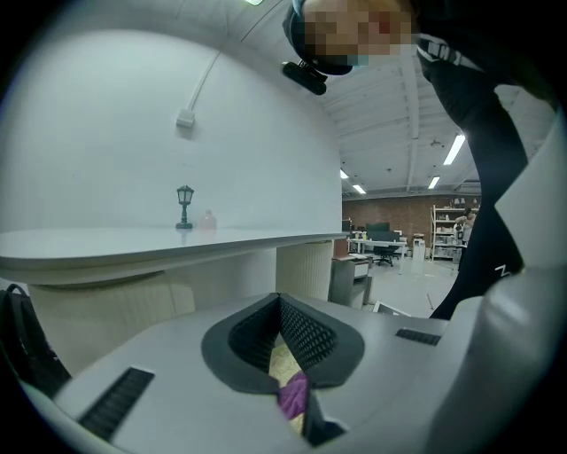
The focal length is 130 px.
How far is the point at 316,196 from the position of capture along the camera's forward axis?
1.312 m

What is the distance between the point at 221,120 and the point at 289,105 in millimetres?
815

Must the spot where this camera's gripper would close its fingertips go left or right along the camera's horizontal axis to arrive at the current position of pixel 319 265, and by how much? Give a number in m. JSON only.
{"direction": "right", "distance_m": 0.158}

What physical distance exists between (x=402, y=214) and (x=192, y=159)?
634.3cm

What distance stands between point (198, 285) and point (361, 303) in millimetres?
1657

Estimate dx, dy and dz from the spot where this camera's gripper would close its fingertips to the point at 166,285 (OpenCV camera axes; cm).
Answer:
(-19.6, 4.4, 6.0)

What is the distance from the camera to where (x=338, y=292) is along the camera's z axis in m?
1.478

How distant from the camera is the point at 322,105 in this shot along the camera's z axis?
150.6cm

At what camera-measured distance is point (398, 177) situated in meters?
3.468

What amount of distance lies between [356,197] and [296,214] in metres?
5.370

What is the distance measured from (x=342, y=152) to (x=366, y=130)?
77.7 centimetres

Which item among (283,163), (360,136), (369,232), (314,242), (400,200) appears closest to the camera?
(314,242)

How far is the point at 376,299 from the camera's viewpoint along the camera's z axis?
1.579m

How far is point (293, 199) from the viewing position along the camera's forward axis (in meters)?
1.051

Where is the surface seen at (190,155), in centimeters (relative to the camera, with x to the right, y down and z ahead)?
(-43.6, -34.3, 52.4)

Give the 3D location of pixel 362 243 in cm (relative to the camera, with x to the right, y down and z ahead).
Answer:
(221.1, 44.6, 326.3)

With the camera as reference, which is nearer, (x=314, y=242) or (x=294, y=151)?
(x=314, y=242)

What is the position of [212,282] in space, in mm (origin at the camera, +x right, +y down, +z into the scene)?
(-374, 303, 652)

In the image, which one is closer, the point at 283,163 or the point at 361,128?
the point at 283,163

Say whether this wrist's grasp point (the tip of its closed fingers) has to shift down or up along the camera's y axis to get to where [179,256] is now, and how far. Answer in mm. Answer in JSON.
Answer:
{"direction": "up", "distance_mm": 23}

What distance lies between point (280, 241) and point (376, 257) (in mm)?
4663

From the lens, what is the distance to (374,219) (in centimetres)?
490.8

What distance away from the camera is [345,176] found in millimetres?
3124

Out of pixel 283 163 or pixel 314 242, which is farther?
pixel 283 163

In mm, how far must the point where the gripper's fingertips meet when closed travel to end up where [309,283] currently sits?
491

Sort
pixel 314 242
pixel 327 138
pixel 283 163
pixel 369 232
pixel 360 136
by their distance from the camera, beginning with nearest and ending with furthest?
pixel 314 242 < pixel 283 163 < pixel 327 138 < pixel 360 136 < pixel 369 232

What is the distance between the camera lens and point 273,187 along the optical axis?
0.900 metres
